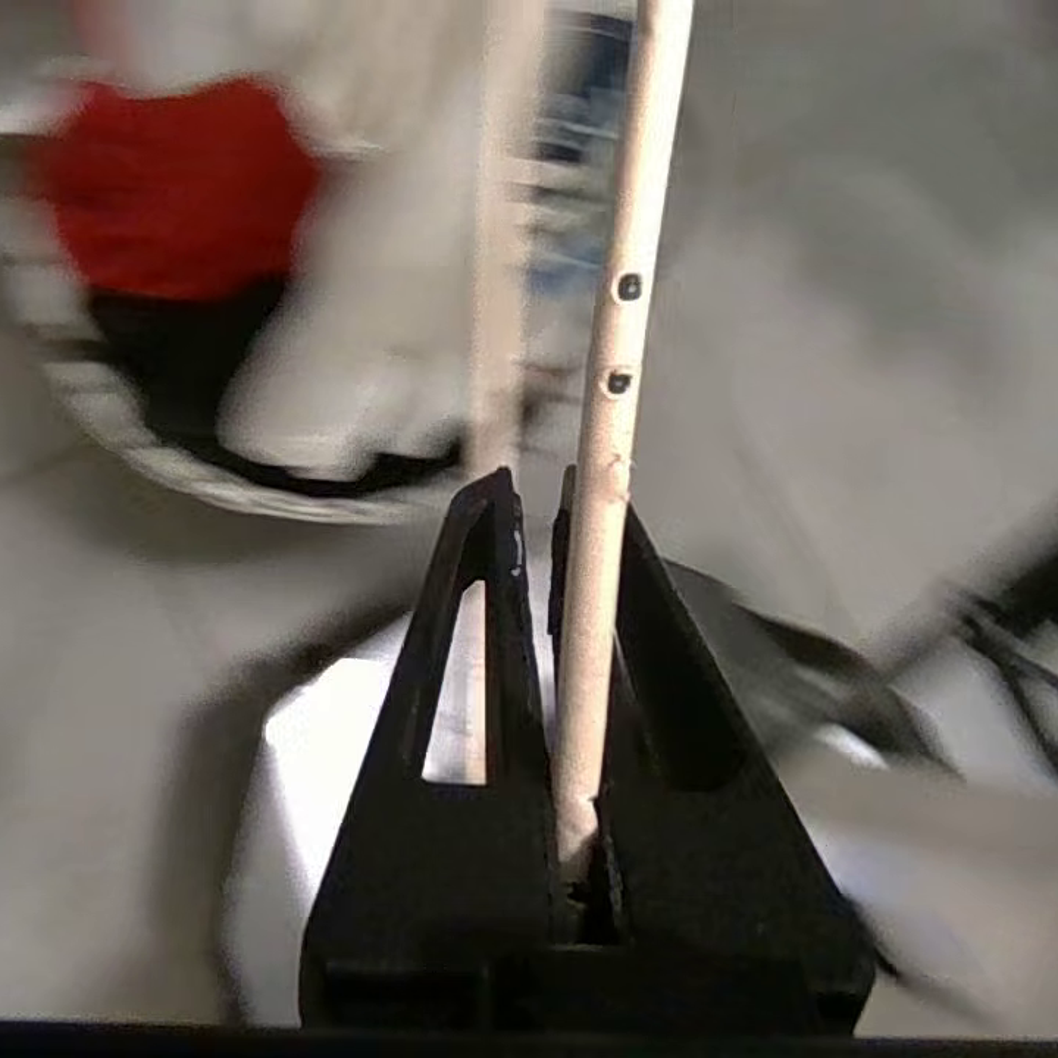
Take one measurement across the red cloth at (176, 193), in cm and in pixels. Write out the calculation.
Real span ≈ 11.1 cm
Edge pixels: (173, 97), (181, 298)
Span in pixels = √((181 − 173)² + (298 − 97)²) = 201 px
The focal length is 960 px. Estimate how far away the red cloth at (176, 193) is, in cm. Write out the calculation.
Depth = focal length × real span / span in pixels = 960 × 11.1 / 201 = 53.0 cm
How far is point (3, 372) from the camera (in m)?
0.815
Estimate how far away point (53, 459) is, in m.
0.816
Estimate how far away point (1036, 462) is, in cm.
112.4
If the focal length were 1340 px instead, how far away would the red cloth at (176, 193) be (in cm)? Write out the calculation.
Depth = focal length × real span / span in pixels = 1340 × 11.1 / 201 = 74.0 cm
